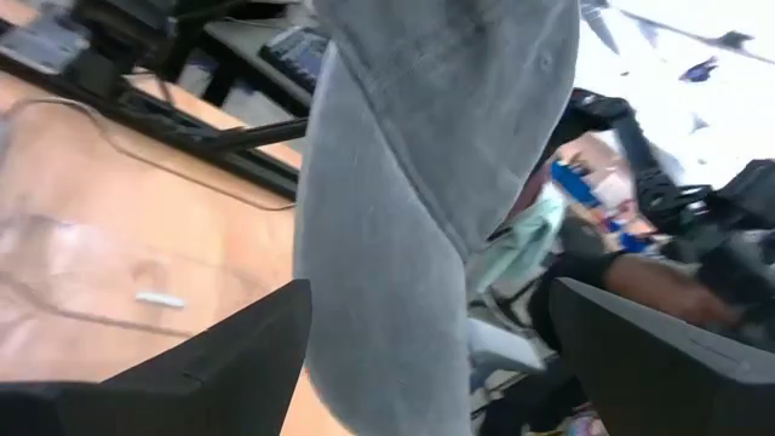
- to point at the cloth at <372, 225> how must the gripper move in left right and up down
(Unit: inches) Answer in JSON. Use signs: + is left and up.
- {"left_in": 0.6, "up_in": 0.4}
- Tell me the along-axis distance from the gripper's tips to the cloth at <372, 225>. (Unit: inches) Answer in JSON.
- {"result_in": 1.0}
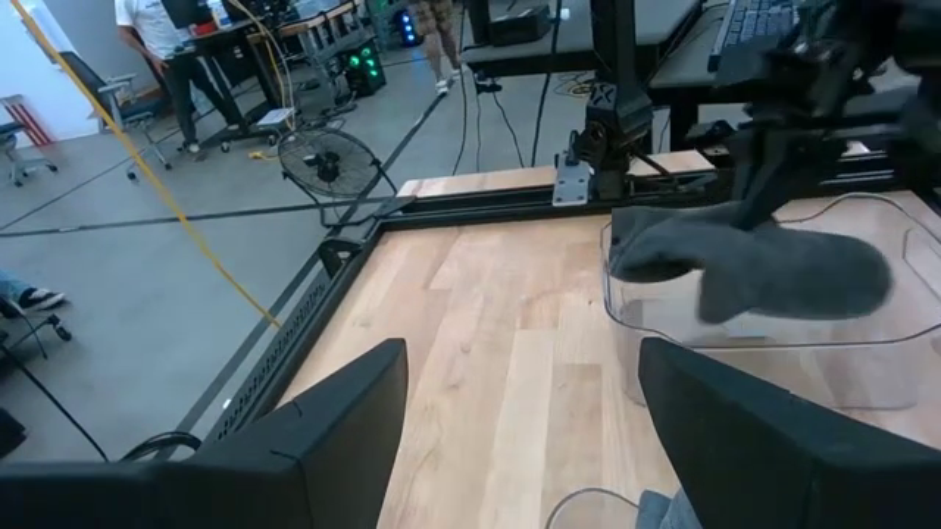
- Tell me the along-axis distance from the gripper's tips to the cloth at <785, 272>. (Unit: inches) Answer in JSON.
- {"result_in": 9.1}
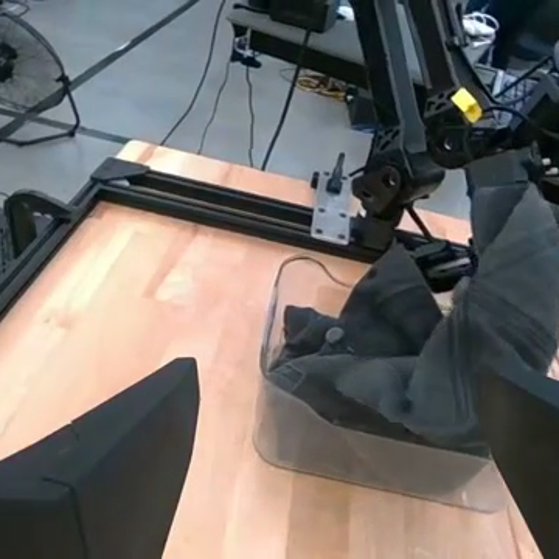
- Tell me the along-axis distance from the gripper's tips to the cloth at <381, 365>. (Unit: inches) Answer in JSON.
- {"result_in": 8.9}
